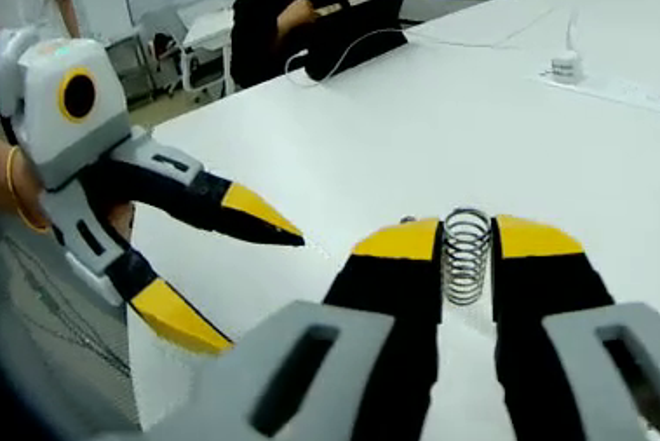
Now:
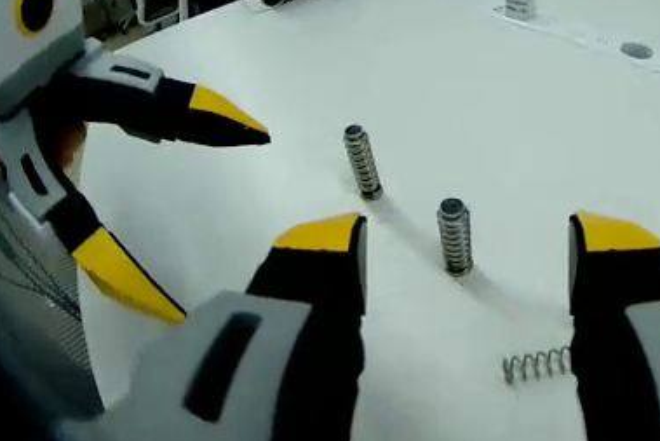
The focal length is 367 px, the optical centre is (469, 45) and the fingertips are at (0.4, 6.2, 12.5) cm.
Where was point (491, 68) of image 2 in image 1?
[544, 140]
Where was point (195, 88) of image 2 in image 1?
[231, 184]
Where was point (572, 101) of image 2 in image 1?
[626, 168]
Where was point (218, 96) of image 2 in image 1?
[253, 194]
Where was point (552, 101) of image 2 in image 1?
[607, 170]
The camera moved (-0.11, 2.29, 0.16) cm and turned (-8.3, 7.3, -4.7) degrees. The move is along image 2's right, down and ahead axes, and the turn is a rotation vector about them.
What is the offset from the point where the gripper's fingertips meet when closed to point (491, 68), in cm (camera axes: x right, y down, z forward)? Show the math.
Match in image 1: (544, 140)
Lens distortion: too large to triangulate
Estimated depth ~ 38.9 cm
Right of the camera = (x - centre x) * depth / focal length = (491 - 469) * 38.9 / 367 = 2.3 cm
Down from the camera = (y - centre y) * depth / focal length = (68 - 45) * 38.9 / 367 = 2.4 cm
From the fingertips = (right, down, depth) - fingertips = (2.3, 2.4, 38.9) - (0.4, 6.2, 12.5) = (1.9, -3.8, 26.4) cm
Would closing now pinch that exact spot? no
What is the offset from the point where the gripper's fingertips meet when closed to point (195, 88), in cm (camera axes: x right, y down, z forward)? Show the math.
Match in image 1: (231, 184)
Lens distortion: too large to triangulate
Estimated depth ~ 15.2 cm
Right of the camera ~ -14.4 cm
Down from the camera ~ 2.2 cm
From the fingertips = (right, down, depth) - fingertips = (-14.4, 2.2, 15.2) - (0.4, 6.2, 12.5) = (-14.8, -4.0, 2.7) cm
Would closing now pinch that exact spot? no
